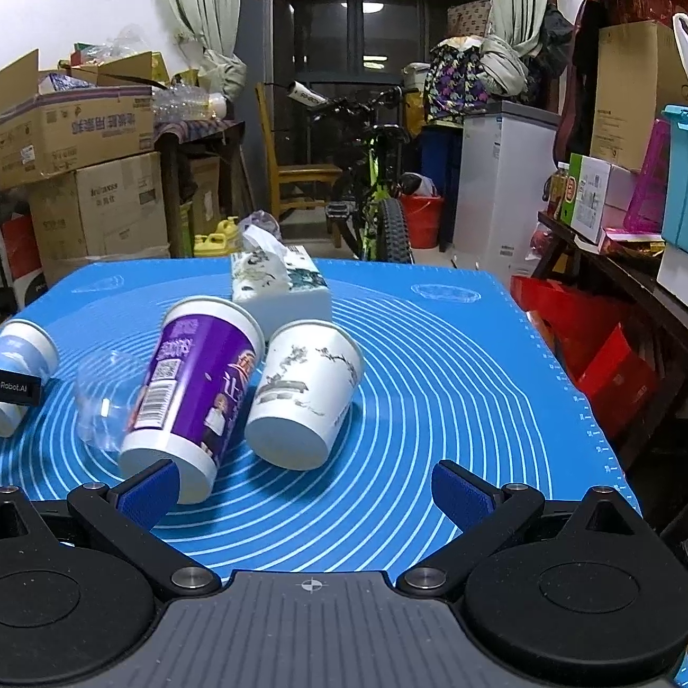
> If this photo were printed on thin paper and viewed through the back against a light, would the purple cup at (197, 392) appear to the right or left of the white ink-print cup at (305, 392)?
right
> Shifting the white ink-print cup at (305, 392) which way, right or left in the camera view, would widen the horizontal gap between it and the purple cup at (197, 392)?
right
